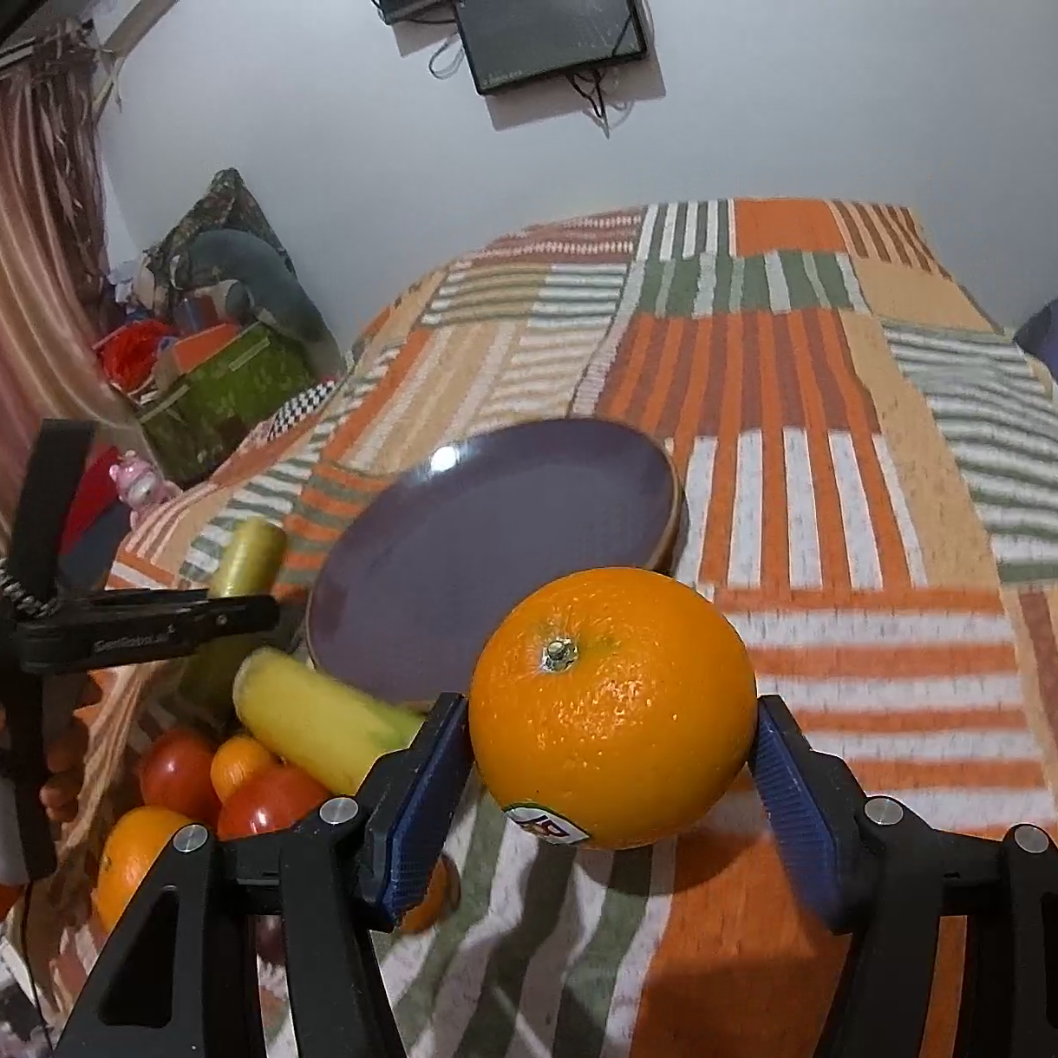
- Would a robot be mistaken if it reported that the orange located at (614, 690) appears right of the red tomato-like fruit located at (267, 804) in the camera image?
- No.
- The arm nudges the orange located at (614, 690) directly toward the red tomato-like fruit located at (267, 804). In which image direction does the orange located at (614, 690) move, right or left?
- Left.
